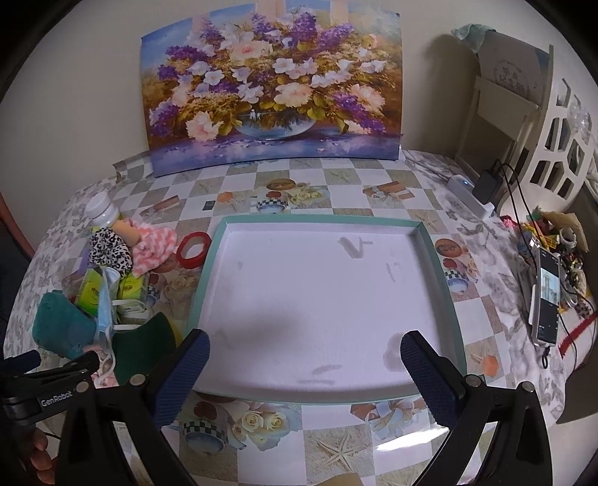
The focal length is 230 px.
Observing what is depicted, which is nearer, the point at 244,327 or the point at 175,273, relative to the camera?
the point at 244,327

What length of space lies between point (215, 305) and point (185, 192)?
0.907ft

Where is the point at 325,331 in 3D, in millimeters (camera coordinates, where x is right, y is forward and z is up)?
(25, 241, -74)

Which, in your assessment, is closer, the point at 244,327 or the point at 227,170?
the point at 244,327

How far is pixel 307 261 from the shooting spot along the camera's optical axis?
29.8 cm

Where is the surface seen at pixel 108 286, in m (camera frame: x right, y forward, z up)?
(-0.240, 0.207, -0.028)

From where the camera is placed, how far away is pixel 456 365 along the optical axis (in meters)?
0.196

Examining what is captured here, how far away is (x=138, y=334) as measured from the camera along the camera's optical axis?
20.3 cm

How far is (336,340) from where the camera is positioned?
0.771 ft

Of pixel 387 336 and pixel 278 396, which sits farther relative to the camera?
pixel 387 336

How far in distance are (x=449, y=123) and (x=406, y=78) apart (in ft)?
0.614

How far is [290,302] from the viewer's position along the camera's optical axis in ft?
0.864

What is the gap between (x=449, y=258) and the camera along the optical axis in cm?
30.2

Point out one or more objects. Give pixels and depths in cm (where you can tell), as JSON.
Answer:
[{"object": "flower painting", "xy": [269, 90], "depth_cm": 36.8}, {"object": "phone", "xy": [548, 295]}]

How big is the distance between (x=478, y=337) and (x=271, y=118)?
53.0 cm

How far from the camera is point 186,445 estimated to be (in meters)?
0.161

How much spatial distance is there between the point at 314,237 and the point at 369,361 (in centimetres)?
18.0

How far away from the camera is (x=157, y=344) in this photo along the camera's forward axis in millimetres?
199
